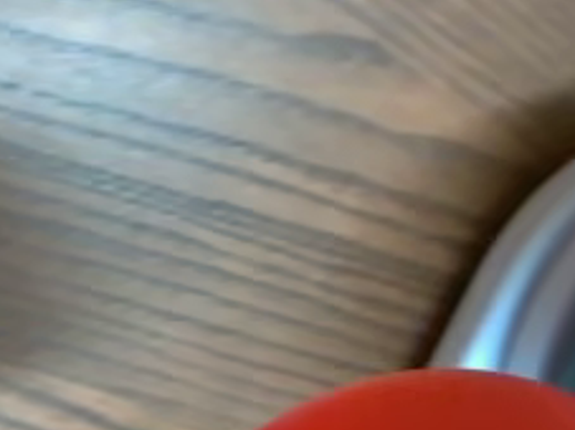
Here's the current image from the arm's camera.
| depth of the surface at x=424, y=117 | 10 inches |
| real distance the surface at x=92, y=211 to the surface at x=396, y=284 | 4 inches |
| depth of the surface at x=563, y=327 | 9 inches |
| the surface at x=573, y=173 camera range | 10 inches |
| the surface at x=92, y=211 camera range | 8 inches |
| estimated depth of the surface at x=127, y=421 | 9 inches |
